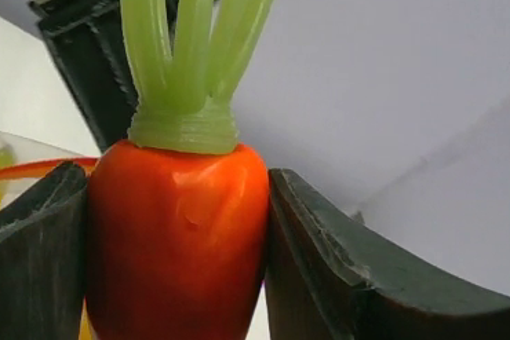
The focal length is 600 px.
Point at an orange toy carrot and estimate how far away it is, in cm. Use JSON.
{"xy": [178, 190], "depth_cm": 11.5}
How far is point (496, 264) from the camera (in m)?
0.703
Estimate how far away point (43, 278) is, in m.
0.097
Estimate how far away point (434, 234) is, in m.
0.795
